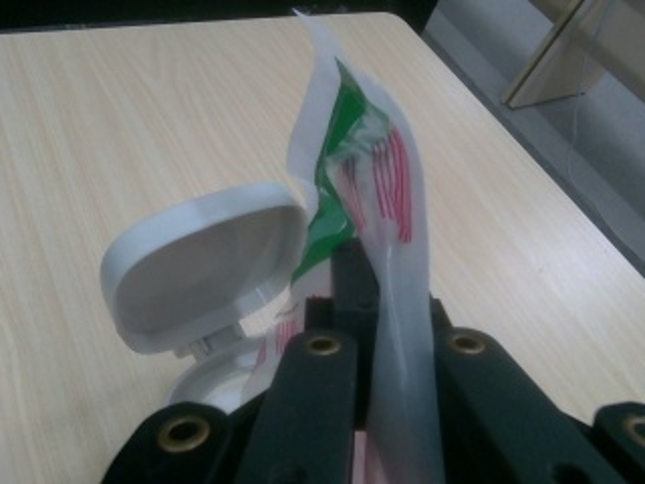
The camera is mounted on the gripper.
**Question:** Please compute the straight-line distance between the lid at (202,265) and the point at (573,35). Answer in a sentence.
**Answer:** A string stretched from the lid at (202,265) to the point at (573,35) would measure 1.706 m.

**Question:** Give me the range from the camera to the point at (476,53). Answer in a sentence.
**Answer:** Looking through the camera, the point at (476,53) is about 1.842 m away.

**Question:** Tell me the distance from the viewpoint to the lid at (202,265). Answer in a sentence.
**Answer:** In this image, the depth of the lid at (202,265) is roughly 0.148 m.

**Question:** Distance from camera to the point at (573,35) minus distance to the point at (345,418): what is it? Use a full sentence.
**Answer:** The distance from the camera to the point at (573,35) minus the distance to the point at (345,418) comes out to 1.382 m.

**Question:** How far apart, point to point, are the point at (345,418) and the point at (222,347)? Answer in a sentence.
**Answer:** The actual distance between the point at (345,418) and the point at (222,347) is close to 0.141 m.

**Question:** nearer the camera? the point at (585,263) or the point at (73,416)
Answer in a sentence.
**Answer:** Of the two, the point at (585,263) and the point at (73,416), the one nearest the camera is the point at (73,416).

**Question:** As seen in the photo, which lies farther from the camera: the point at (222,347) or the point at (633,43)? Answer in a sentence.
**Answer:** Of the point at (222,347) and the point at (633,43), the one farther from the camera is the point at (633,43).

